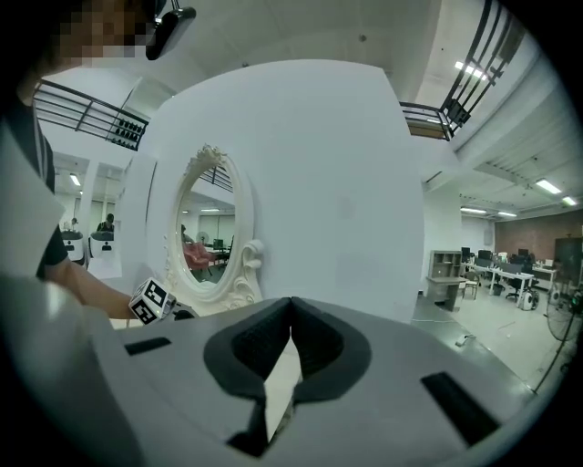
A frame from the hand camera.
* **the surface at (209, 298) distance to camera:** 48.5 centimeters.
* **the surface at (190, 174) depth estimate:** 57.3 centimeters.
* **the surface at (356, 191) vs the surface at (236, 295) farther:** The surface at (236, 295).
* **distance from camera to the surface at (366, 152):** 37.9 centimeters.
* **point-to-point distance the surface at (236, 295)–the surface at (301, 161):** 52.9 centimeters.
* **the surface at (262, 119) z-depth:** 52.1 centimeters.
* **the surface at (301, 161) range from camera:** 44.9 centimeters.
